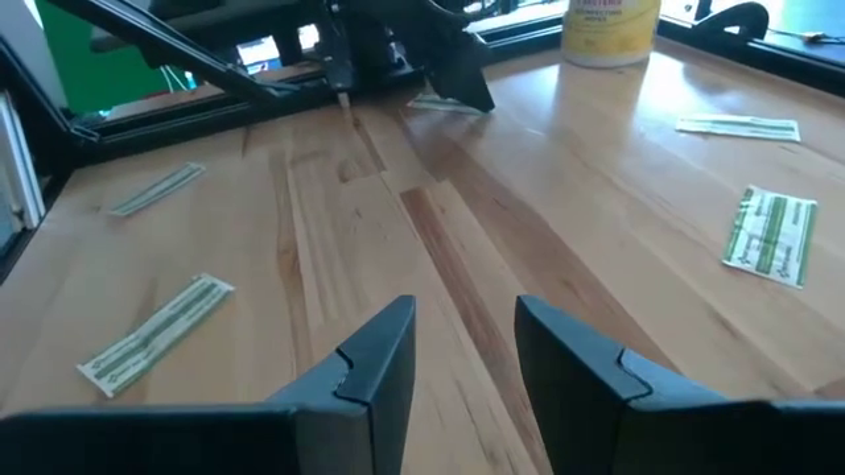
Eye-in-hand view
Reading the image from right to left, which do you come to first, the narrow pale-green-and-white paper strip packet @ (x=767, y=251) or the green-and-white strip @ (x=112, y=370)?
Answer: the narrow pale-green-and-white paper strip packet
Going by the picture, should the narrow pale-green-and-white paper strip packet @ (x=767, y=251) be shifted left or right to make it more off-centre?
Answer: right
